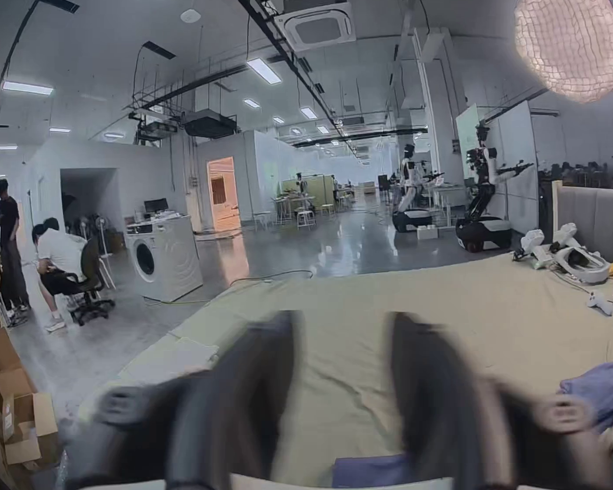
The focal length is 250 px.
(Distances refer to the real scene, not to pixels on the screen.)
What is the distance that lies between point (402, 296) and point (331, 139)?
727.6 cm

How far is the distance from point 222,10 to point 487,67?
301.29 inches

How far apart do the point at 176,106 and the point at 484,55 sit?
954.6 centimetres

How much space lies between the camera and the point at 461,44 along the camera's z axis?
4403 millimetres

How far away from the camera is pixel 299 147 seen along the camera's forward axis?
7.705 m

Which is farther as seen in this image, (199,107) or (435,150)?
(199,107)

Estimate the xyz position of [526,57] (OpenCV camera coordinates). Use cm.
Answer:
(138.2, -117.9, 81.0)

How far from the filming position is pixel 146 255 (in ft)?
7.761

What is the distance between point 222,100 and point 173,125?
1748 millimetres

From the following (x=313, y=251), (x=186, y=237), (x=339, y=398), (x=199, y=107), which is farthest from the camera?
(x=199, y=107)

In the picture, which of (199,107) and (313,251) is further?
(199,107)

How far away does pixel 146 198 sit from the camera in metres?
6.370

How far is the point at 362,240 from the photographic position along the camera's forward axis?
4181 millimetres

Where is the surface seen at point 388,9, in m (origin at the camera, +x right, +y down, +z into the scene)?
(1.661, -5.375, 3.687)

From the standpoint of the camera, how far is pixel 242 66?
4.138 meters

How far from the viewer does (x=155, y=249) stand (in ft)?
7.428

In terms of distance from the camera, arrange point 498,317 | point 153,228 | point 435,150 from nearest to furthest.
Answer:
1. point 498,317
2. point 153,228
3. point 435,150

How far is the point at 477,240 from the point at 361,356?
254.6 centimetres

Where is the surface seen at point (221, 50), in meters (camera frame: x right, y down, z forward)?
(-2.482, -4.950, 4.972)

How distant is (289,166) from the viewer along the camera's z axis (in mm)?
7915

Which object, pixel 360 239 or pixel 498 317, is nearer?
pixel 498 317

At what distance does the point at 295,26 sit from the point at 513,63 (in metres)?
7.273

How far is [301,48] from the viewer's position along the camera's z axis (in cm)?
306.1
